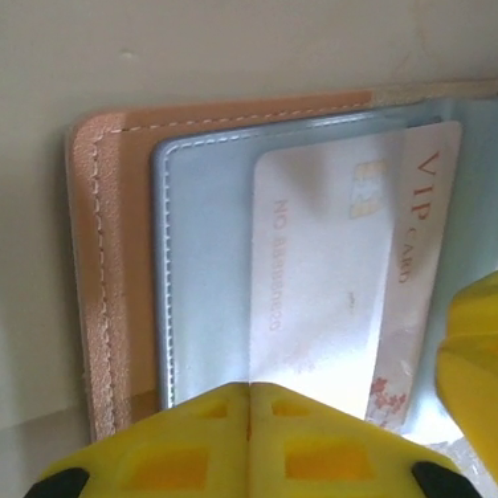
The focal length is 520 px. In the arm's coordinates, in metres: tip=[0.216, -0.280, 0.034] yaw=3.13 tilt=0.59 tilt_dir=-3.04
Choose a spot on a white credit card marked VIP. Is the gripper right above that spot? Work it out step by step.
White credit card marked VIP: pixel (325, 198)
Going straight down, the gripper lands at: (221, 380)
Error right in the picture: about 0.026 m
Error up in the picture: about 0.032 m
Picture right, in the arm's axes = (cos(yaw), sin(yaw)) = (cos(3.13), sin(3.13)) = (-1.000, 0.012)
Picture up, in the arm's axes = (-sin(yaw), cos(yaw)) = (-0.012, -1.000)
Move = error right * picture right + error up * picture up = 0.026 * (-1.000, 0.012) + 0.032 * (-0.012, -1.000) = (-0.026, -0.032) m
Goal = tip + move = (0.216, -0.280) + (-0.026, -0.032) = (0.190, -0.312) m
Length of the move = sqrt((-0.026)^2 + (-0.032)^2) = 0.041 m
Lined up (within 0.02 m)? 0.041 >= 0.02, so no
